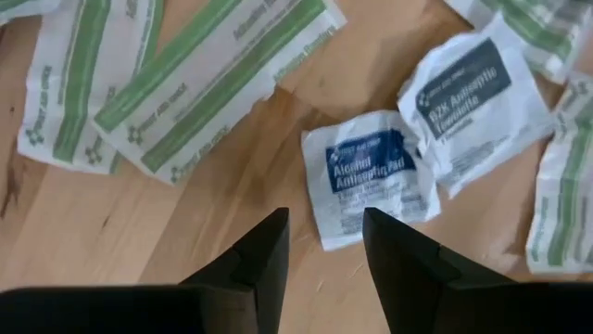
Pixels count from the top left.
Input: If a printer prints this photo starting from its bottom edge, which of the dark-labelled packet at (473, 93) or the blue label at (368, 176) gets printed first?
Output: the blue label
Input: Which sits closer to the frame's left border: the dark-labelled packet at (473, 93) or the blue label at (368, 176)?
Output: the blue label
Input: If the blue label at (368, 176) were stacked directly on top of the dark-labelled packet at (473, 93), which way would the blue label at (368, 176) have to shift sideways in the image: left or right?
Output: right
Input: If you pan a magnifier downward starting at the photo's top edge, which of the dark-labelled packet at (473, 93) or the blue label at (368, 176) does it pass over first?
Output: the dark-labelled packet
